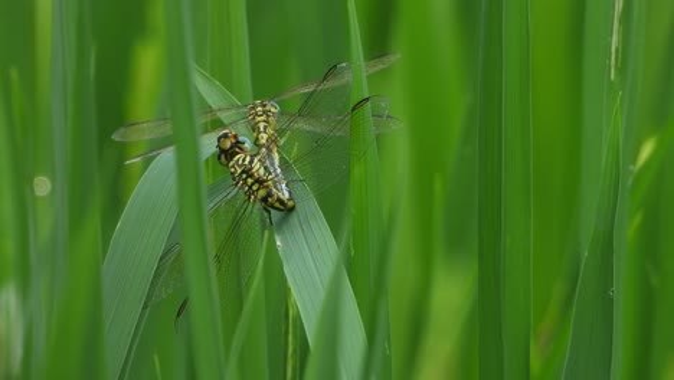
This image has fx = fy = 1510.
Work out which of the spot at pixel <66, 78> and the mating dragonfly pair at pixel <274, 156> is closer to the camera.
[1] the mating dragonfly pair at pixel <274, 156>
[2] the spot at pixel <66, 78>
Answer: 2
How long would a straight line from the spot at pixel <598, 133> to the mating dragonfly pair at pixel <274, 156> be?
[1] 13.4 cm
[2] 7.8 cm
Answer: 2
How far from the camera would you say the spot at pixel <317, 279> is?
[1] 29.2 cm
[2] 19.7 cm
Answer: 1
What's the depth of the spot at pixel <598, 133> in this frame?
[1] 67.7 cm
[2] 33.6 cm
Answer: 2
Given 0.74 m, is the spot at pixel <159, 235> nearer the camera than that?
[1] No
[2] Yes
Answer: 2
